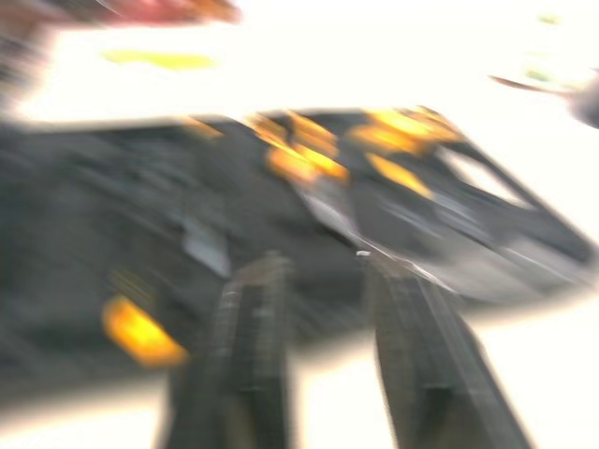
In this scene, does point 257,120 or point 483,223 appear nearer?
point 483,223

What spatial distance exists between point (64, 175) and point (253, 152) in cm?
13.1

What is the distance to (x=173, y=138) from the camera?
0.940 ft

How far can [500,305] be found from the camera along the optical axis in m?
0.197

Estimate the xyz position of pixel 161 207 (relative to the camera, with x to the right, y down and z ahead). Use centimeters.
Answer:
(-8.7, -1.2, 22.8)

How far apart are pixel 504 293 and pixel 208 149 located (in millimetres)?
216

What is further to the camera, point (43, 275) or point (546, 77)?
point (546, 77)

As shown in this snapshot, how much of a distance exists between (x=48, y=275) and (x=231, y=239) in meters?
0.093

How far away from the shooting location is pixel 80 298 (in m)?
0.174

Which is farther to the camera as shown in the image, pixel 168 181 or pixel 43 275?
pixel 168 181

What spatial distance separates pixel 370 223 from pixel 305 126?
125mm

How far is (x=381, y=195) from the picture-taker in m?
0.240

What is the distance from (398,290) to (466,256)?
154mm

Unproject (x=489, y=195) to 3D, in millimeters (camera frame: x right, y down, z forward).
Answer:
(129, -21, 253)

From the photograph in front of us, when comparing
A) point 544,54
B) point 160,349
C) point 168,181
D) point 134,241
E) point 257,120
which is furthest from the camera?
point 544,54

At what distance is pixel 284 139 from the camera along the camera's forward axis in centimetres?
28.7

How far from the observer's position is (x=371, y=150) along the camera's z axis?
28.4cm

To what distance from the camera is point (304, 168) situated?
257 millimetres

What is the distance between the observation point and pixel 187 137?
287 millimetres

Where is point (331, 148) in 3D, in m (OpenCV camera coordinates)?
(0.023, -0.060, 0.282)

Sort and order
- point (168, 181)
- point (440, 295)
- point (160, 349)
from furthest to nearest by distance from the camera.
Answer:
point (168, 181), point (160, 349), point (440, 295)

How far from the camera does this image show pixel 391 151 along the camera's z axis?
0.285m

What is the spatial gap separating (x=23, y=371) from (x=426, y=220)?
0.214 m
